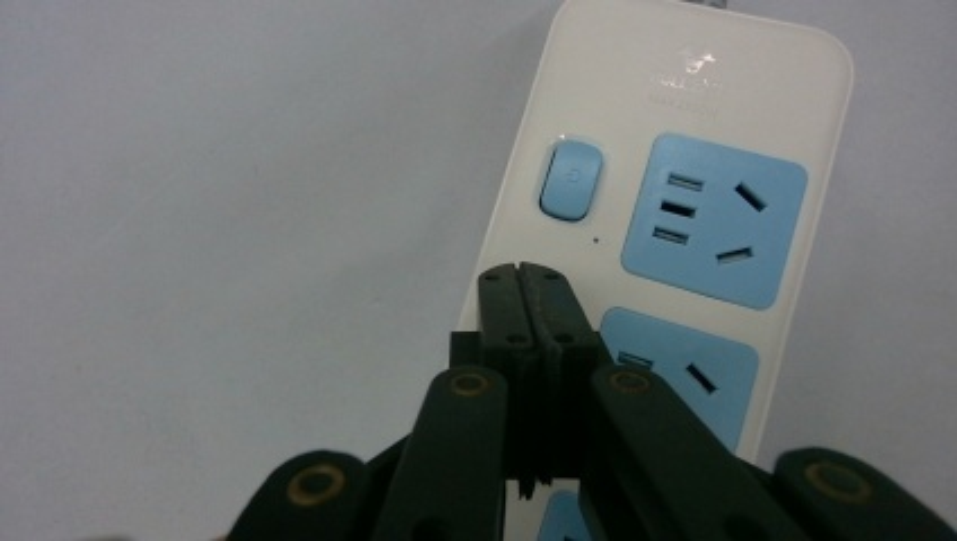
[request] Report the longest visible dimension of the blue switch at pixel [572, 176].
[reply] Around 0.7 in
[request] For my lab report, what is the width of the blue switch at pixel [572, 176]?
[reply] Around 0.5 in
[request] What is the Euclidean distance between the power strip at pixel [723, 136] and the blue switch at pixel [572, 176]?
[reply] Around 1.4 in
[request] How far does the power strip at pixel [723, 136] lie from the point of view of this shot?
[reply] Around 4.4 in
